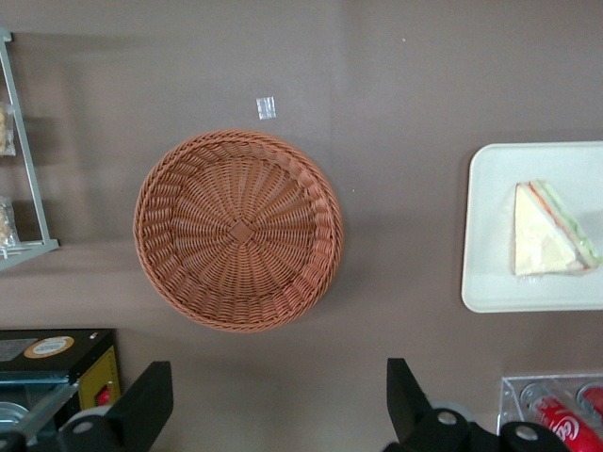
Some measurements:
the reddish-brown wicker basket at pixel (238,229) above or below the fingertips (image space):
above
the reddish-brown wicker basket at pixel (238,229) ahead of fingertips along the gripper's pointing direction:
39.5 centimeters
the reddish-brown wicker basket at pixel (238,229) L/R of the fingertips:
left
